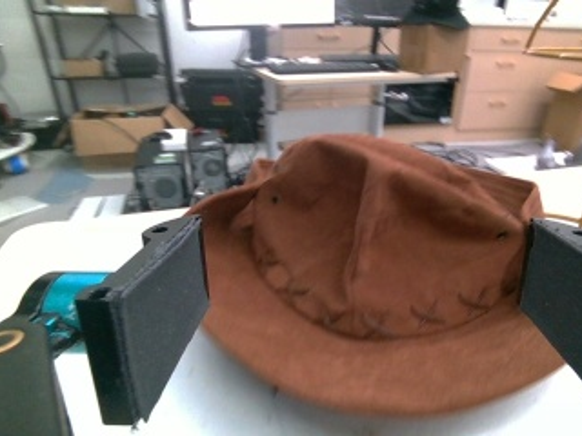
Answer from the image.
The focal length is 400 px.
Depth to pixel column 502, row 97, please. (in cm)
Around 274.8 cm.
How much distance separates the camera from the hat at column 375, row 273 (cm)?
27.3 cm.
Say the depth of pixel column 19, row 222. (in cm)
Its depth is about 180.1 cm.
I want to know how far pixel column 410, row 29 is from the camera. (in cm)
About 150.9 cm from the camera.
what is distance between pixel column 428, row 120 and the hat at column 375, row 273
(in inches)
About 110.2 in, straight-line.
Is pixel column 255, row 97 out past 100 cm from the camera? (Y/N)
Y.
